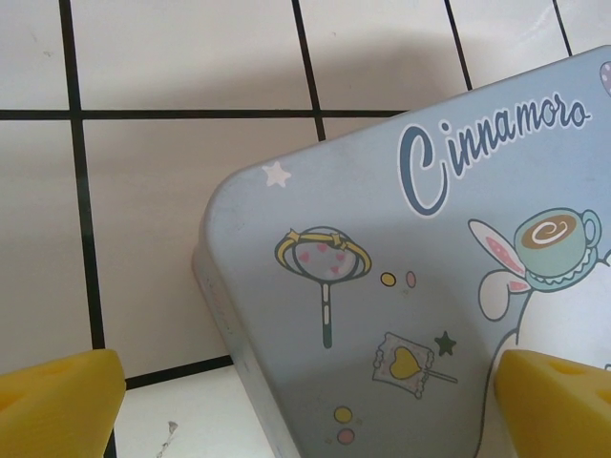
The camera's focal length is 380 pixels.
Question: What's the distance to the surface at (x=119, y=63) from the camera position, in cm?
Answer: 15.0 cm.

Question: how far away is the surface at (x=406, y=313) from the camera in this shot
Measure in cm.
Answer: 8.6 cm.

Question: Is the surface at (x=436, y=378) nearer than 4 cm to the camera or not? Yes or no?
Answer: No.

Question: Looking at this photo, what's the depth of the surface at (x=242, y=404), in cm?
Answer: 14.2 cm.

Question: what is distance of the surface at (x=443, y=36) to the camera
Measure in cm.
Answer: 21.6 cm.

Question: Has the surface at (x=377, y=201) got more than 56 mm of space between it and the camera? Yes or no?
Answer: Yes.

